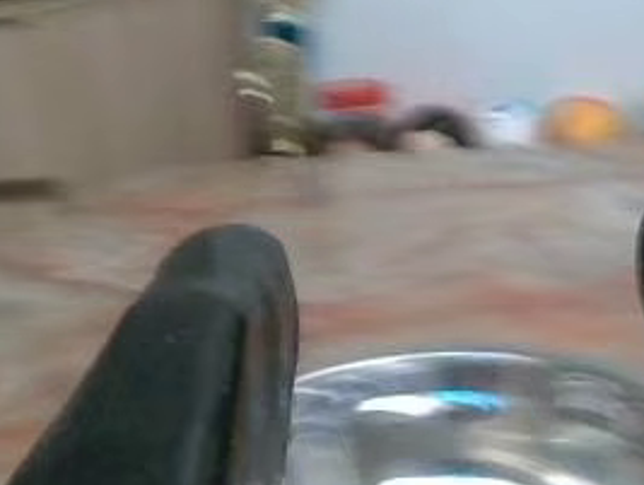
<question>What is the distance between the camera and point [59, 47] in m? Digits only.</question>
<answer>0.960</answer>
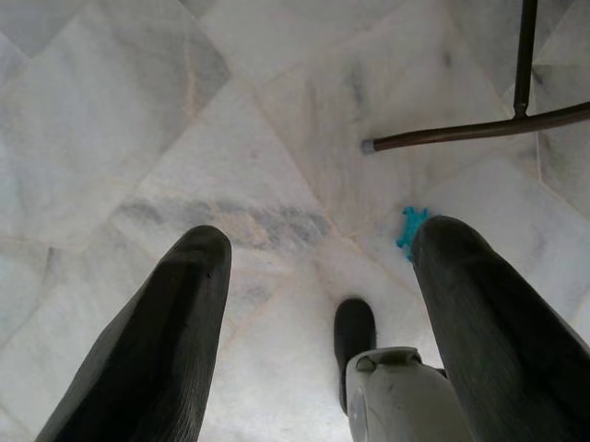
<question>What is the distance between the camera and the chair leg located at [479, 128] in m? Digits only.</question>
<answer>0.546</answer>
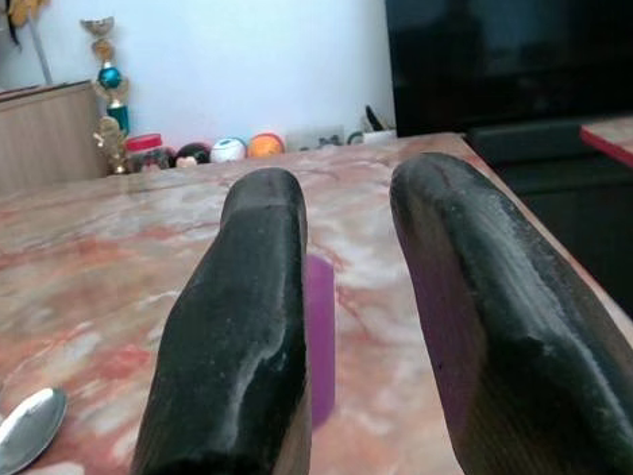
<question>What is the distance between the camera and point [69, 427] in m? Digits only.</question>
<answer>0.337</answer>
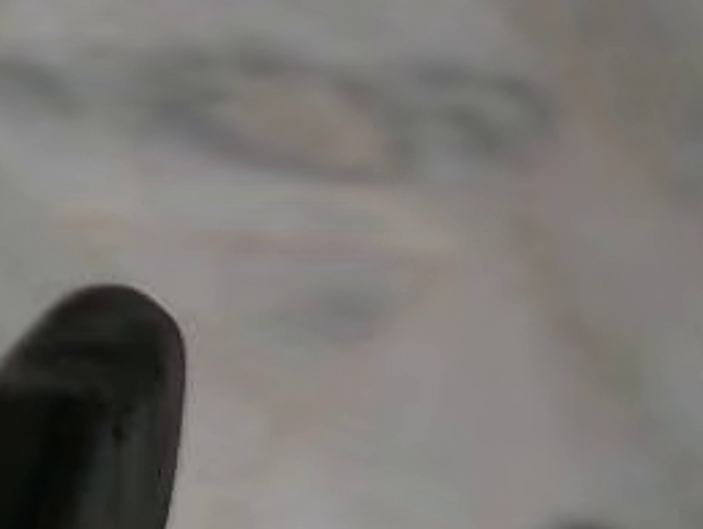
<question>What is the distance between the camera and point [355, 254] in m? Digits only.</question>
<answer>0.682</answer>
